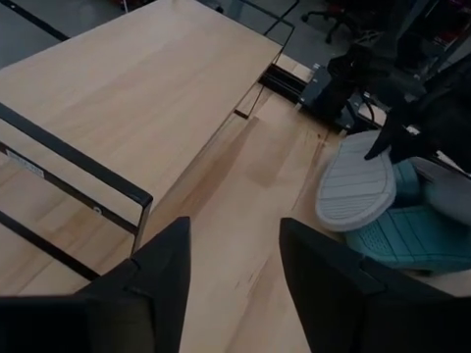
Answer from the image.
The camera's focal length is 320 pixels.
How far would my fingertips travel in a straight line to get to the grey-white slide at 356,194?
381 mm.
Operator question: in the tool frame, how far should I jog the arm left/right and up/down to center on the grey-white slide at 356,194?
Right: 195 mm, down: 113 mm.
